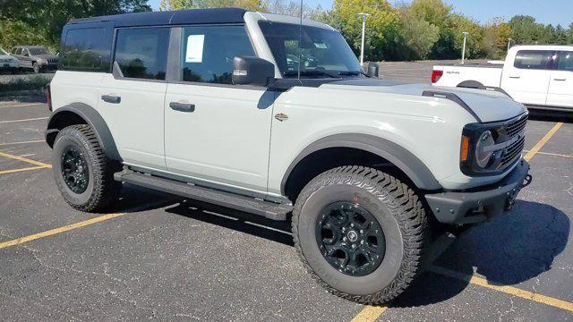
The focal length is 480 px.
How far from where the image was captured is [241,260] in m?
3.91

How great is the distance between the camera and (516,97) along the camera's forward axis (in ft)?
41.1

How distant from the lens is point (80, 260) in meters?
3.85

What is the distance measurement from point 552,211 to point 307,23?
3.38 metres

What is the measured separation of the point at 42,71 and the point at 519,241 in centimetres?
2888

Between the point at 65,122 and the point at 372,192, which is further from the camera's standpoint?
the point at 65,122

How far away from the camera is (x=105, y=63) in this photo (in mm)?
4867

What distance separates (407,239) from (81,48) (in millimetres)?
4028

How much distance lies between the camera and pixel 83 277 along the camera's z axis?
356cm

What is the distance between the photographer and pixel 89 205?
4.93m

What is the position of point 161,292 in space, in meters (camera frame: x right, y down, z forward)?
(-0.87, 0.92, 3.37)

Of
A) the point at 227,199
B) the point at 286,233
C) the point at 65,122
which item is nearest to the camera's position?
the point at 227,199

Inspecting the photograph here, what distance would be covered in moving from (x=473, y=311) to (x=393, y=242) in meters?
0.75

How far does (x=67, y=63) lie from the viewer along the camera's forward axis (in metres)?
5.30

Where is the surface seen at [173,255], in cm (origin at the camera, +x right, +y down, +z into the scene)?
(-94, 79, 400)

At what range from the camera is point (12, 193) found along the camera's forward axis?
18.5 ft

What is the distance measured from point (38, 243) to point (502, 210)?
12.3 ft

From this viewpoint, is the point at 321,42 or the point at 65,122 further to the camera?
the point at 65,122

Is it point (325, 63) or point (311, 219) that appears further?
point (325, 63)

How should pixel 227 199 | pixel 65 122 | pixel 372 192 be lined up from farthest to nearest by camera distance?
pixel 65 122 > pixel 227 199 > pixel 372 192

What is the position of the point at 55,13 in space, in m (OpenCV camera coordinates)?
(-8.05, -5.14, 16.77)

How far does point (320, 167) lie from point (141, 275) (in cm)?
158

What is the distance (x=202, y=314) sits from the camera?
3.10 meters
